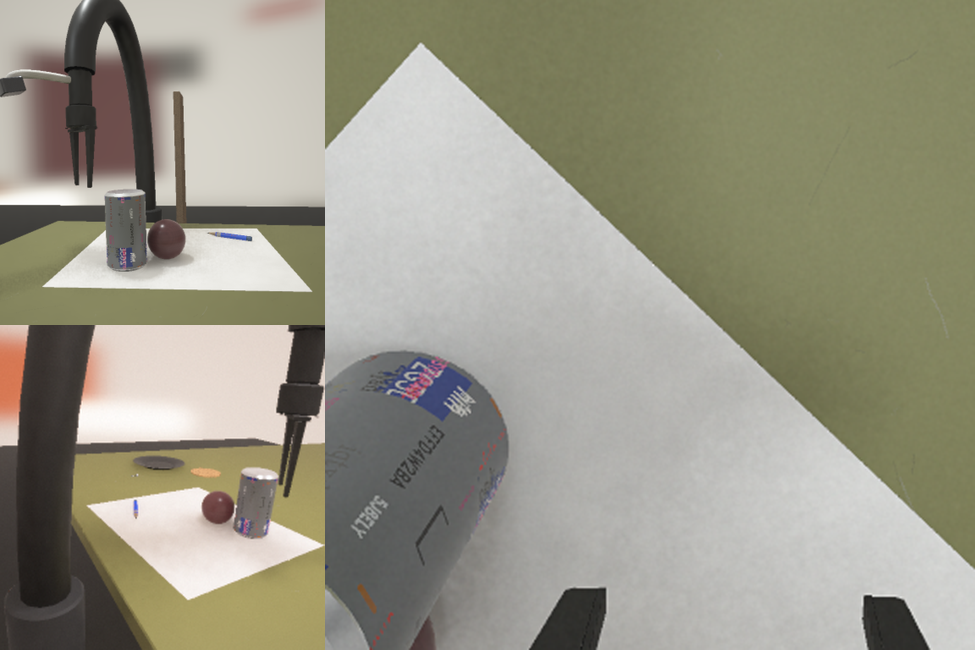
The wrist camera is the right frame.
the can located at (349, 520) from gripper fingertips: 0.09m
